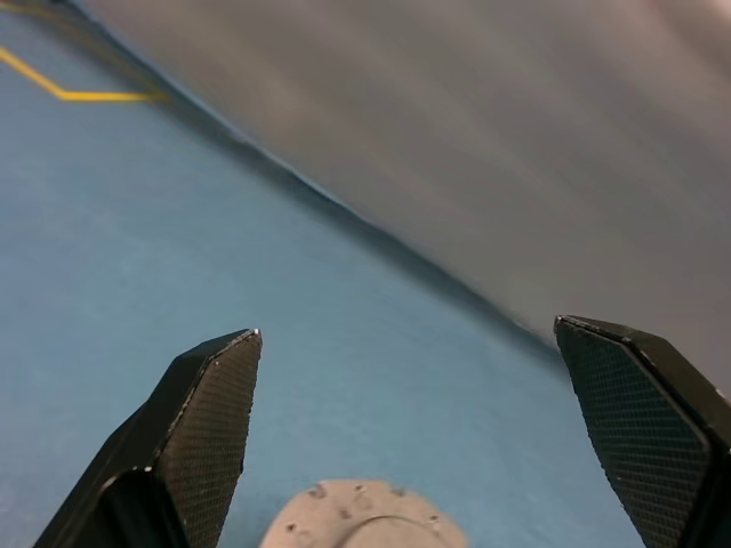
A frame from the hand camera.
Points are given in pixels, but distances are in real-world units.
line length point (151, 433) to point (159, 497): 0.3 in.
point (173, 490) camera distance: 2.5 in.
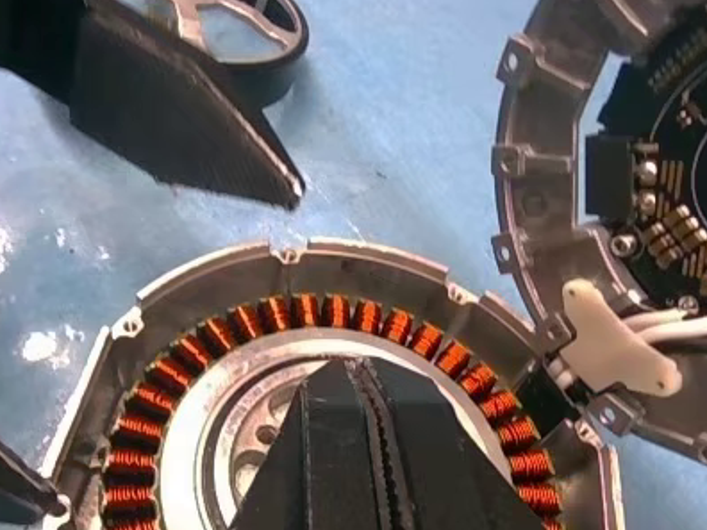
line length point (63, 90) to point (700, 521): 7.1 in.
point (700, 521) camera distance: 6.5 in.
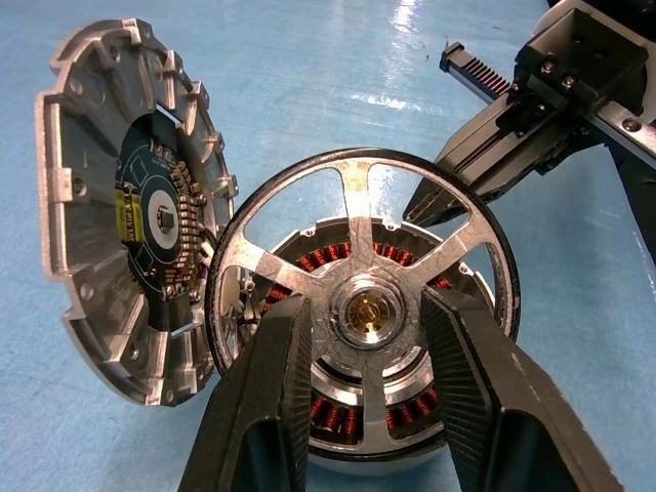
line length point (26, 228) to point (543, 194): 10.9 in.
point (369, 463) camera distance: 4.1 in.
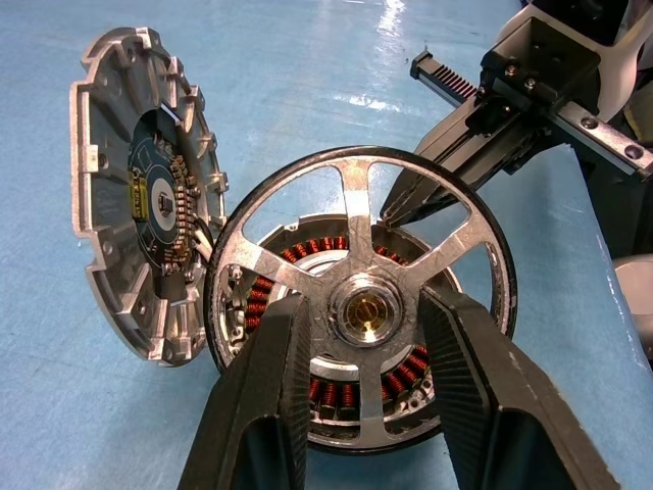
line length point (178, 79) to point (168, 347): 3.1 in.
point (146, 404) camera distance: 6.1 in.
